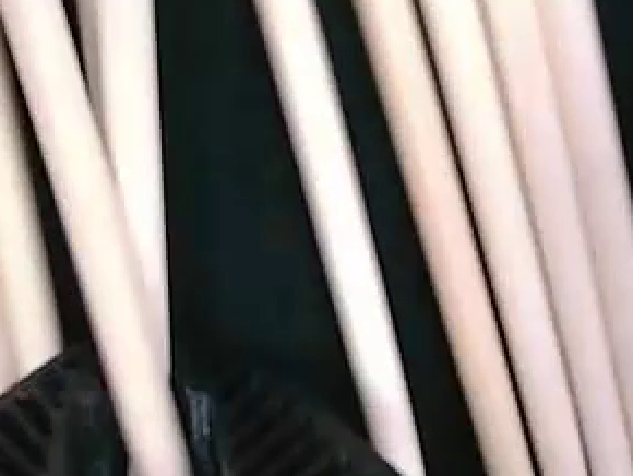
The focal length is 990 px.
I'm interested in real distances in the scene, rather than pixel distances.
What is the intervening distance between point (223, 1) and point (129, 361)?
0.044 m

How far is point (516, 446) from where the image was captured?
5.30 inches

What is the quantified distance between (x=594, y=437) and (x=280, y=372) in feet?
0.142

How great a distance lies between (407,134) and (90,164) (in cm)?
3.8

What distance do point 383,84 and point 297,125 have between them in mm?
11

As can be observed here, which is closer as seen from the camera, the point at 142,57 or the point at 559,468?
the point at 142,57

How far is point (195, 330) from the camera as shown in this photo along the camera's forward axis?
0.124 metres

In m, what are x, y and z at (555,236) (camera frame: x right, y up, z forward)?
(0.029, 0.000, 0.126)

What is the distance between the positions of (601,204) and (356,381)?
0.123ft

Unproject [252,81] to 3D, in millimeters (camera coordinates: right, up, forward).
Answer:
(-8, 18, 116)

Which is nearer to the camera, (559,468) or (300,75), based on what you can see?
(300,75)

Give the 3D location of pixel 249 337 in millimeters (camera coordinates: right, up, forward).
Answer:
(-9, -13, 127)

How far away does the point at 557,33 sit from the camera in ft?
0.388

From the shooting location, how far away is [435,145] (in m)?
0.120

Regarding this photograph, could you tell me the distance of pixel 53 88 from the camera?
0.107 m

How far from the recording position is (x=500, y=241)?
12.4 cm

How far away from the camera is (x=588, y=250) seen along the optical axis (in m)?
0.128

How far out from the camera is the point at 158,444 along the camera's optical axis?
4.78 inches

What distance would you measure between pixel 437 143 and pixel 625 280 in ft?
0.103

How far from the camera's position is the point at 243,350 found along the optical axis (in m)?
0.127
